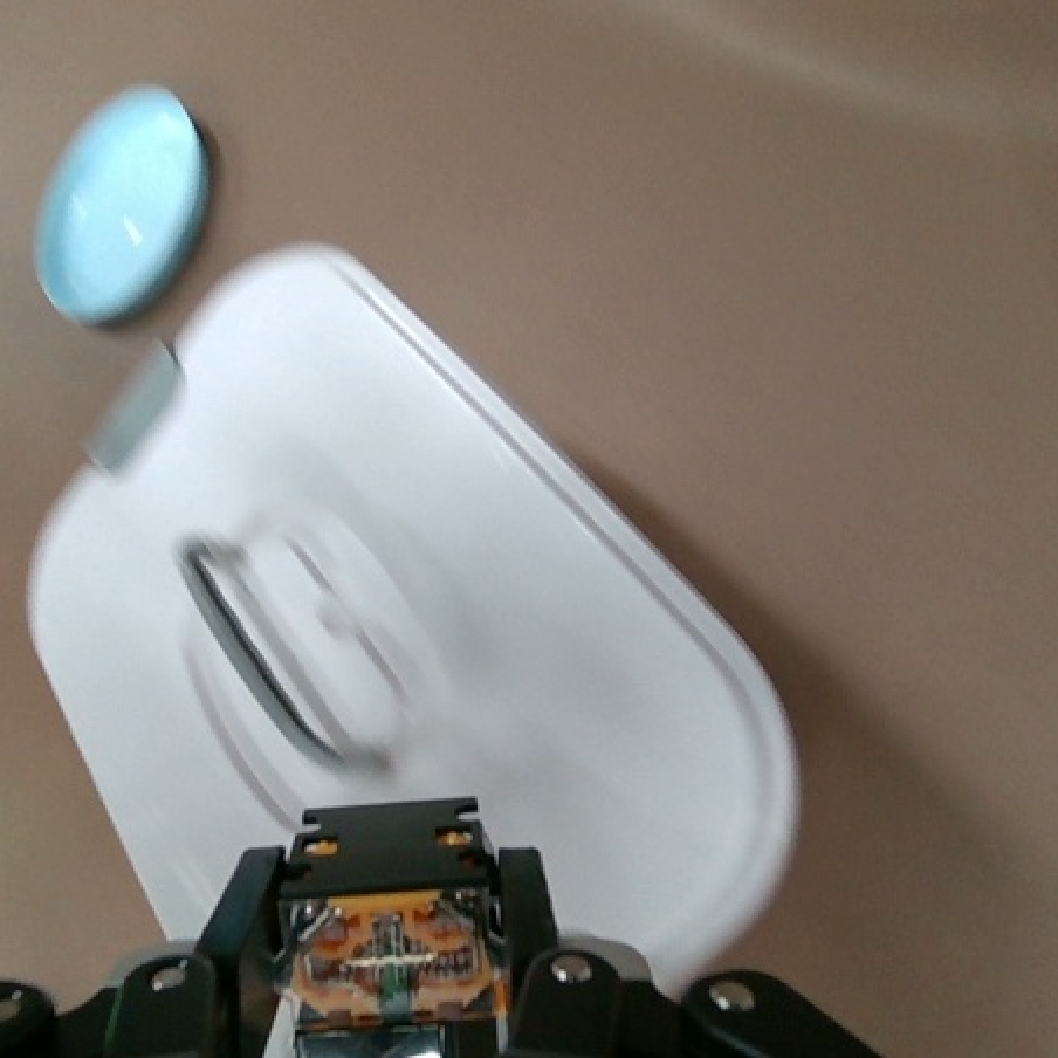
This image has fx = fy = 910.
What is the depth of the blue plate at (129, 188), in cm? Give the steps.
Physical size ≈ 18.4 cm
Edge pixels: (69, 317), (177, 101)
Size in the image = sqrt((177 - 69)^2 + (317 - 101)^2) = 241 px
Distance from the camera = focal length * physical size / size in the image = 910 * 18.4 / 241 = 69.5 cm
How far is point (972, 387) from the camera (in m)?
0.375
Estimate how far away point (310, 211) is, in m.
0.608
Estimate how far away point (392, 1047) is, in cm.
14.9
